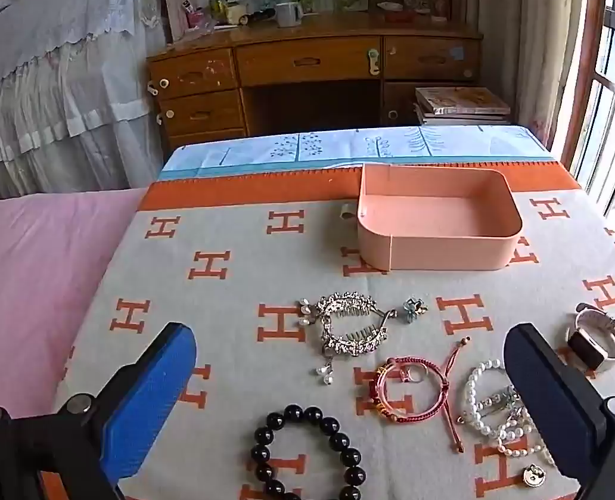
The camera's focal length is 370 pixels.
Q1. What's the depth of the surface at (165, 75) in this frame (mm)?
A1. 1153 mm

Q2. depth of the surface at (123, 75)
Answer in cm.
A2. 115.1 cm

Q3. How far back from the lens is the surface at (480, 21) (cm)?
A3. 98.4 cm

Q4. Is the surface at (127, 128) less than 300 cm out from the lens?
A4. yes

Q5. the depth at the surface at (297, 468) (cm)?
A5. 24.4 cm

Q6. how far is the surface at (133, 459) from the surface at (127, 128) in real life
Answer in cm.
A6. 142.6 cm

